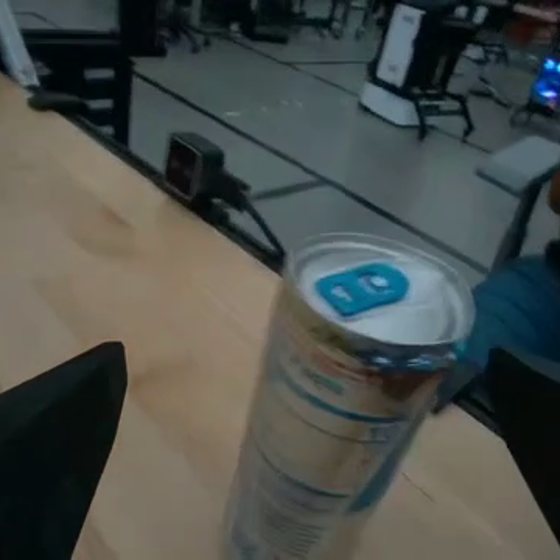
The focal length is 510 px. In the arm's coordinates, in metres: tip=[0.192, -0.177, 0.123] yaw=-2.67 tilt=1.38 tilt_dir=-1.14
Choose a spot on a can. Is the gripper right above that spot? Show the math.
Can: pixel (352, 388)
Spot straight below the gripper: below the image
Offset right in the image ≈ 0.013 m
Offset up in the image ≈ 0.015 m
Image right, in the arm's axes = (cos(yaw), sin(yaw)) = (cos(-2.67), sin(-2.67)) = (-0.891, -0.454)
Image up, in the arm's axes = (-sin(yaw), cos(yaw)) = (0.454, -0.891)
Move = offset right × image right + offset up × image up = 0.013 × (-0.891, -0.454) + 0.015 × (0.454, -0.891) = (-0.005, -0.019) m
Target = tip + move = (0.192, -0.177) + (-0.005, -0.019) = (0.187, -0.196) m
Distance to move = √((-0.005)² + (-0.019)²) = 0.01965 m
Lined up (within 0.02 m)? 0.01965 < 0.02, so yes
